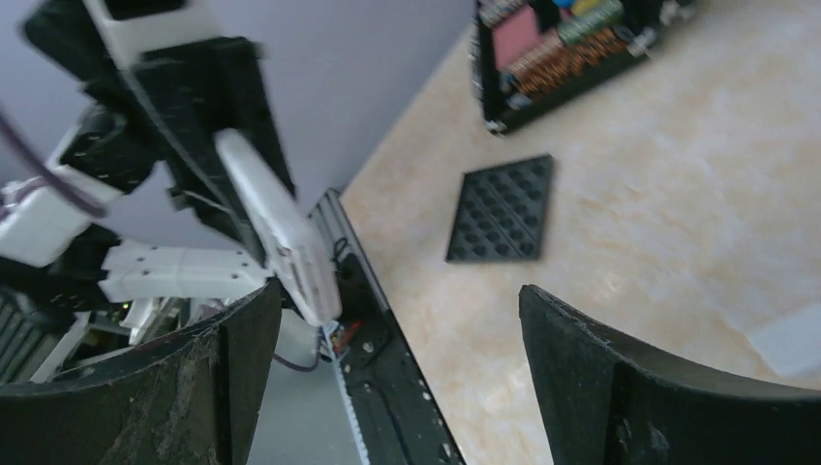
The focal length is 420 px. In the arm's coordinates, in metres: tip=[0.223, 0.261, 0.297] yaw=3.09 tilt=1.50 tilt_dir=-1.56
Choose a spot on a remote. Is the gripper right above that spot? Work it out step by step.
Remote: at (277, 232)
Going straight down, the gripper lands at: (653, 414)
Gap right in the picture ≈ -0.041 m
Gap up in the picture ≈ 0.030 m
Picture right, in the arm's axes = (cos(yaw), sin(yaw)) = (cos(3.09), sin(3.09)) = (-0.999, 0.052)
Picture up, in the arm's axes = (-sin(yaw), cos(yaw)) = (-0.052, -0.999)
Move = gap right × picture right + gap up × picture up = -0.041 × (-0.999, 0.052) + 0.030 × (-0.052, -0.999) = (0.039, -0.032) m
New position = tip + move = (0.223, 0.261) + (0.039, -0.032) = (0.262, 0.229) m
Length of the move = √(0.039² + (-0.032)²) = 0.050 m
Lined up (within 0.02 m)? 0.050 ≥ 0.02, so no
